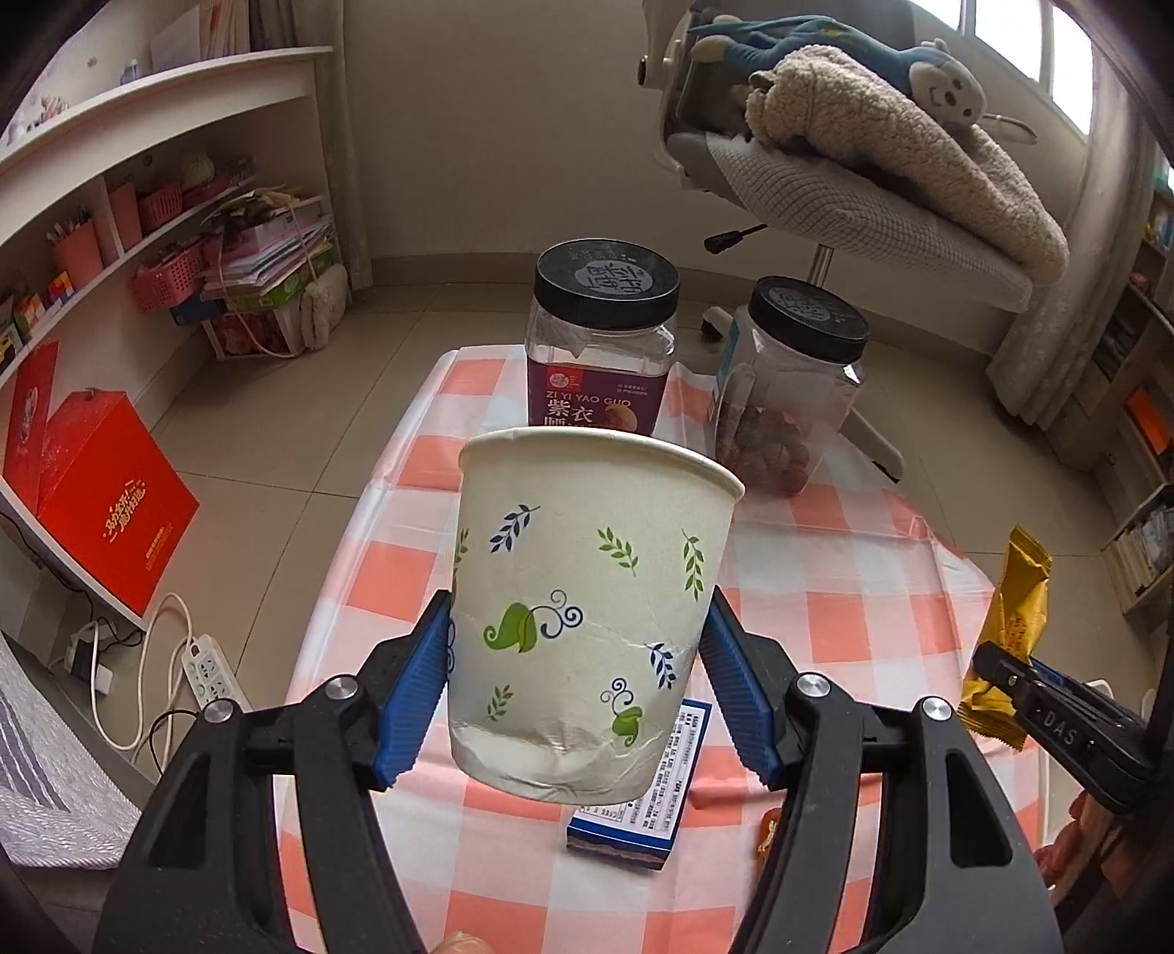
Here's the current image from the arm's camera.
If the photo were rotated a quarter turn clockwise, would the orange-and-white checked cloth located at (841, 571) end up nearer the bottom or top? bottom
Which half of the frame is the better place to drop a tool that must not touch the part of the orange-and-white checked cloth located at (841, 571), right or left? left
